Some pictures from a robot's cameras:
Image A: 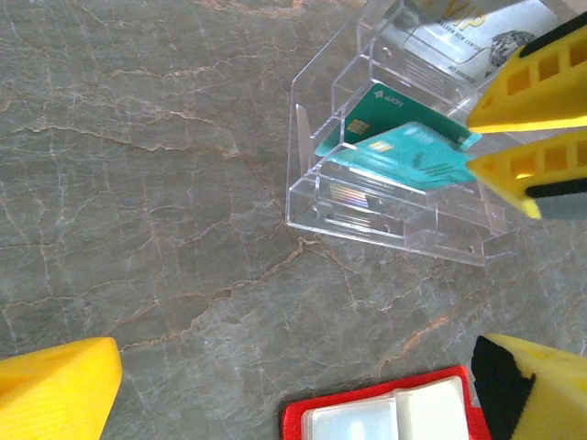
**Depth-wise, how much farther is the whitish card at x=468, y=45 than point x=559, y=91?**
0.055 metres behind.

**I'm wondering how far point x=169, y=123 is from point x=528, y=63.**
About 0.173 metres, straight-line.

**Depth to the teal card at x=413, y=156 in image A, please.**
Estimated at 0.191 metres.

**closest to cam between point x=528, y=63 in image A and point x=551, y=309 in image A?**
Point x=528, y=63 in image A sits closer.

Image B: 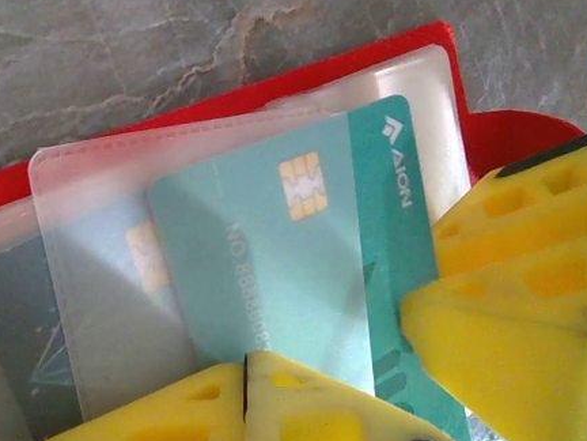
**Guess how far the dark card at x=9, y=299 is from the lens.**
Its depth is about 0.070 metres.

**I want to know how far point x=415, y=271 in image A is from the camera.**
0.264 metres or so.

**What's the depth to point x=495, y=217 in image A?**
Estimated at 0.322 metres.

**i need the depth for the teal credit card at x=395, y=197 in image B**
The depth is 0.107 metres.

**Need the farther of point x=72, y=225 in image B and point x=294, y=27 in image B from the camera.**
Point x=294, y=27 in image B lies farther out.

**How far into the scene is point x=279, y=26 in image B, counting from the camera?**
0.112 metres from the camera.

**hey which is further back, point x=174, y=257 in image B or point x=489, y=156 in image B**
Point x=489, y=156 in image B is farther.

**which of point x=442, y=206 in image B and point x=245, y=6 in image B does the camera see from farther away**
I'd go with point x=442, y=206 in image B.

